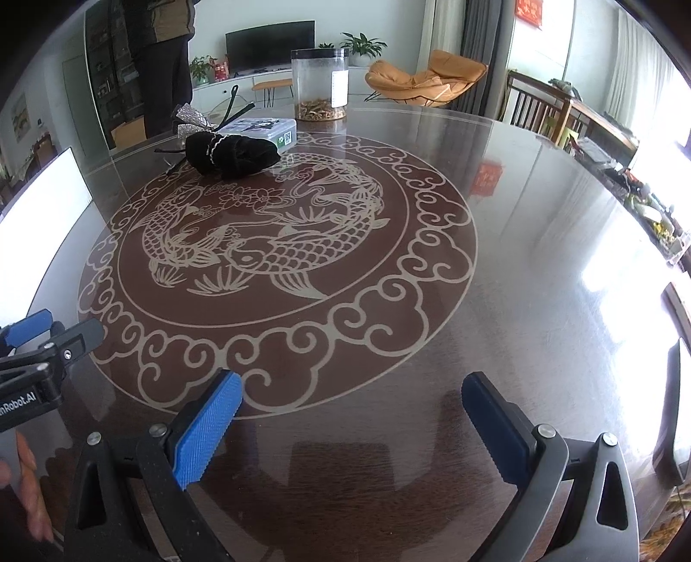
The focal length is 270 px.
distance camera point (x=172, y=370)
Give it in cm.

Roughly 10.3 cm.

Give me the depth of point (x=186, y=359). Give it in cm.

Roughly 10.7 cm.

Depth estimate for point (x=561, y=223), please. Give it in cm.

Roughly 19.3 cm.

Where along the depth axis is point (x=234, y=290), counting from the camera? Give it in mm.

Roughly 131 mm.

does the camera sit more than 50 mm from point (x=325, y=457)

Yes.

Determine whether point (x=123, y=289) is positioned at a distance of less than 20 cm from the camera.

Yes.

